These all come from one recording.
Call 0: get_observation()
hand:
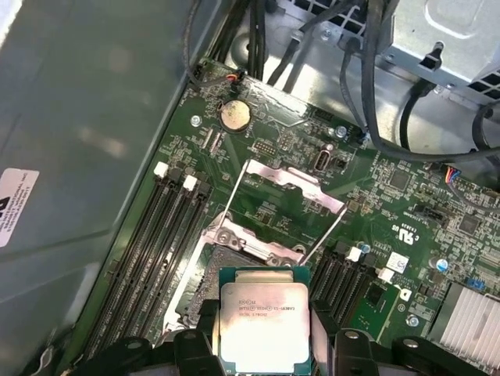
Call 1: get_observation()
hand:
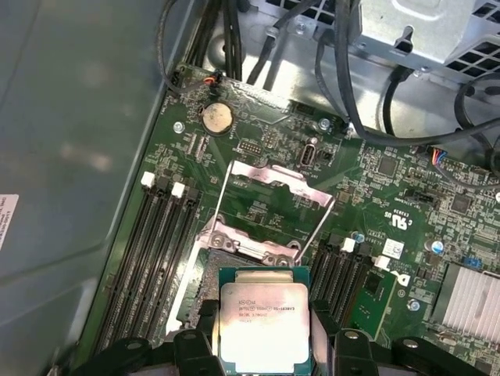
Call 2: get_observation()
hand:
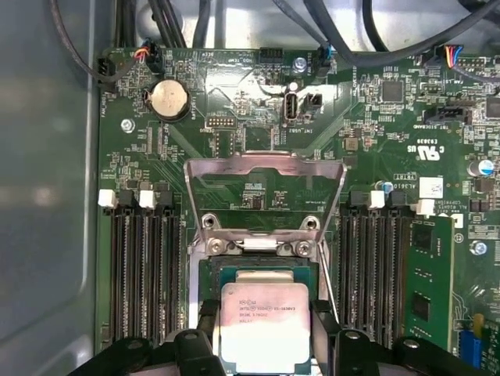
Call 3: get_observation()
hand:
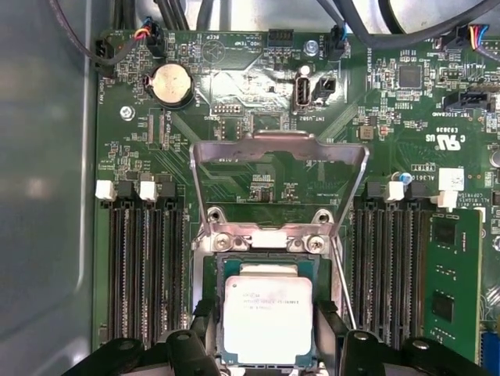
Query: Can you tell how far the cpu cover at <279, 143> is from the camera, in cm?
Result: 9.4
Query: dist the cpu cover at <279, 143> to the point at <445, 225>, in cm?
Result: 9.8
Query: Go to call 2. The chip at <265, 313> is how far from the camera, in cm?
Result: 15.1
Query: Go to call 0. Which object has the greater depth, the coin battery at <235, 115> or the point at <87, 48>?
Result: coin battery at <235, 115>
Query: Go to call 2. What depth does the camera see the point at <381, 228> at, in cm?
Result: 16.6
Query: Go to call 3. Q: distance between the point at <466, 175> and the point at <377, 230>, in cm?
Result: 5.6
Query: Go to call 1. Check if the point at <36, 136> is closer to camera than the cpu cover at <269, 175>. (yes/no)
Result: yes
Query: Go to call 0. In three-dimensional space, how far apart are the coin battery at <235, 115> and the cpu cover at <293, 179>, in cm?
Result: 5.8
